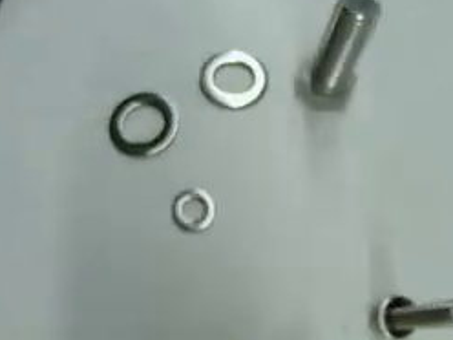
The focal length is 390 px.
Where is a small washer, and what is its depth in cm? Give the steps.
Location: (231, 59)
Endpoints: (201, 79), (265, 79)
Apparent size = 265 - 201 = 64 px
Actual size: about 3.4 cm
Depth = focal length * actual size / apparent size = 390 * 3.4 / 64 = 20.7 cm
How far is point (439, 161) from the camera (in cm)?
19.9
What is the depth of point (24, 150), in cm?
16.8
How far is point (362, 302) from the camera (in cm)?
16.7
